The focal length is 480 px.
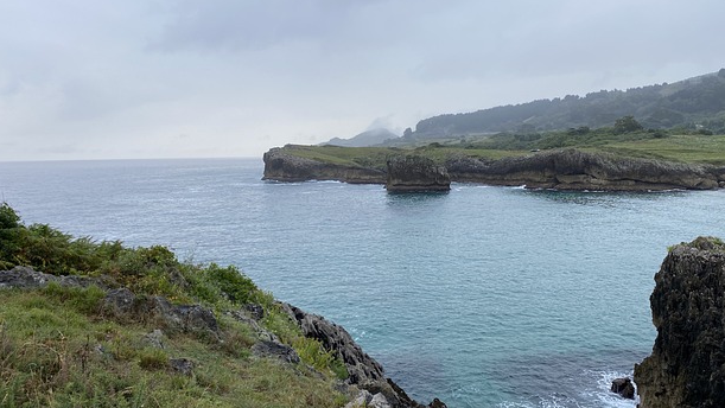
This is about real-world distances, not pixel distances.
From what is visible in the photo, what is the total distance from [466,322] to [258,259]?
2632cm

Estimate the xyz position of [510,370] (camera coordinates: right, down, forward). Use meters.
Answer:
(8.70, 9.79, 28.29)

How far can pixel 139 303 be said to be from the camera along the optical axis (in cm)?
1395

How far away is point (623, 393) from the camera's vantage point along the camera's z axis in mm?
26103

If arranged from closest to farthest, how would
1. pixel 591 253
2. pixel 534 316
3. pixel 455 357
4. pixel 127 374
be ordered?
pixel 127 374
pixel 455 357
pixel 534 316
pixel 591 253

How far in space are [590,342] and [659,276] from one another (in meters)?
10.8

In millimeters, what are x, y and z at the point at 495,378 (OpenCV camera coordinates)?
(7535, 9933, 27350)

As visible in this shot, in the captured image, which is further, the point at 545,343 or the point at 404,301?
the point at 404,301

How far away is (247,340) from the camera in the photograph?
47.4 feet

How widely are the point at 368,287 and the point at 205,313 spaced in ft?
95.1

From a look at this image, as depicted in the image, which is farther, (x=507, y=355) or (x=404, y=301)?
(x=404, y=301)

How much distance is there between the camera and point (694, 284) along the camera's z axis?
20.1 m

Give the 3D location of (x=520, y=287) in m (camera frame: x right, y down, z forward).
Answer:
(13.89, 7.38, 42.47)

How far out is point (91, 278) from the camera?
1546 centimetres

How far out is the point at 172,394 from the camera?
914cm

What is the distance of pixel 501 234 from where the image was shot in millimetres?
64777

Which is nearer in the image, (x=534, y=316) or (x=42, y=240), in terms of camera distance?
(x=42, y=240)

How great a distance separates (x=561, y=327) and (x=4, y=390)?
33568 millimetres

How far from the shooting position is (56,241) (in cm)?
1768

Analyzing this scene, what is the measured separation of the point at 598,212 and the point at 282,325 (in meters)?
72.6

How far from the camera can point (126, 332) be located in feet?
39.5

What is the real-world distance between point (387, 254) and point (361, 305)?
701 inches

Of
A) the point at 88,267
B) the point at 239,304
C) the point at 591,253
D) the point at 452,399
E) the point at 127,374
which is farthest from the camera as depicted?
the point at 591,253
